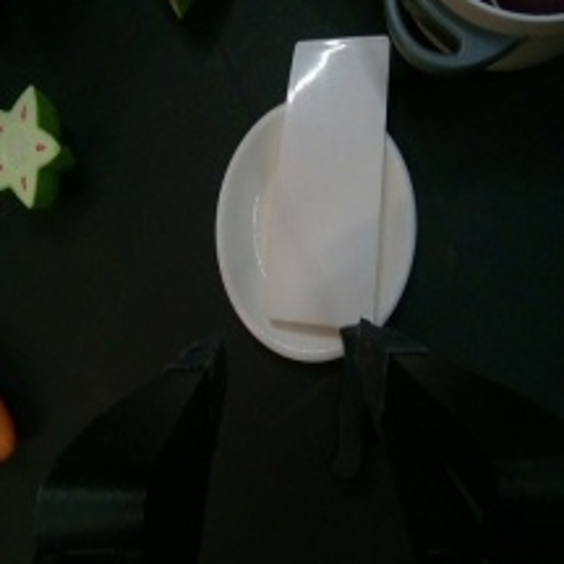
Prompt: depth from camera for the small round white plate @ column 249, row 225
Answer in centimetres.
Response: 19.6 cm

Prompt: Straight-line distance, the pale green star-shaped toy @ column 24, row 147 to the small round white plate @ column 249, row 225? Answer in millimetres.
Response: 120 mm

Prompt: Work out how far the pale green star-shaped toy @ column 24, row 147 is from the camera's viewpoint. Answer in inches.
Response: 8.1 in

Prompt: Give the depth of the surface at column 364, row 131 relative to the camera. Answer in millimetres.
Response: 186 mm

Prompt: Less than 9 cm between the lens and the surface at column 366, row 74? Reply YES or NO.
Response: NO

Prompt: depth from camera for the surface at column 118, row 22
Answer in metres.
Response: 0.221 m

